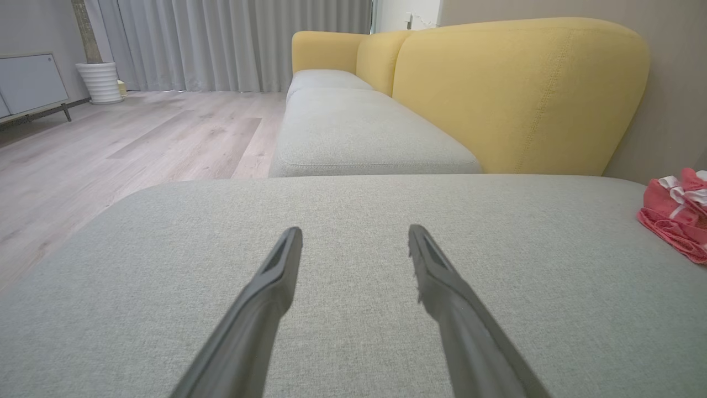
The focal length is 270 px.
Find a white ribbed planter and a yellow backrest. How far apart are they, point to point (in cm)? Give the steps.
White ribbed planter: at (99, 73), depth ≈ 244.3 cm
Yellow backrest: at (526, 86), depth ≈ 62.6 cm
Offset across the image ≈ 300.6 cm
Depth offset = 244.3 - 62.6 = 181.7 cm
Distance = sqrt(offset across the image^2 + depth offset^2) = sqrt(300.6^2 + 181.7^2) = 351.2 cm
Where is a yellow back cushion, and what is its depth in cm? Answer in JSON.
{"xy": [379, 47], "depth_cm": 179.8}
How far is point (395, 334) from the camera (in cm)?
22.2
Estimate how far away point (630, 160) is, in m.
0.669
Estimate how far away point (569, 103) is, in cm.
59.0
